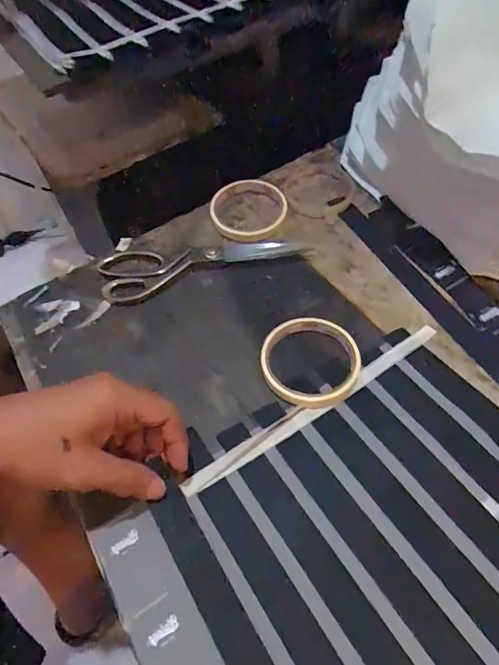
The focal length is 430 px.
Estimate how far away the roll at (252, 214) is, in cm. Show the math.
Opposite edges: (209, 210), (287, 210)
True size across the view: about 9.2 cm
Size in pixels = 287 - 209 = 78 px
Distance = focal length * true size / size in pixels = 430 * 9.2 / 78 = 50.7 cm
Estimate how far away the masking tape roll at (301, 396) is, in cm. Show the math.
Opposite edges: (260, 363), (362, 363)
True size across the view: about 9.2 cm
Size in pixels = 362 - 260 = 102 px
Distance = focal length * true size / size in pixels = 430 * 9.2 / 102 = 38.8 cm
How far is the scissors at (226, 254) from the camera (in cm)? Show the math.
Opposite edges: (104, 298), (300, 243)
True size across the view: about 22.1 cm
Size in pixels = sqrt((300 - 104)^2 + (298 - 243)^2) = 204 px
Distance = focal length * true size / size in pixels = 430 * 22.1 / 204 = 46.6 cm
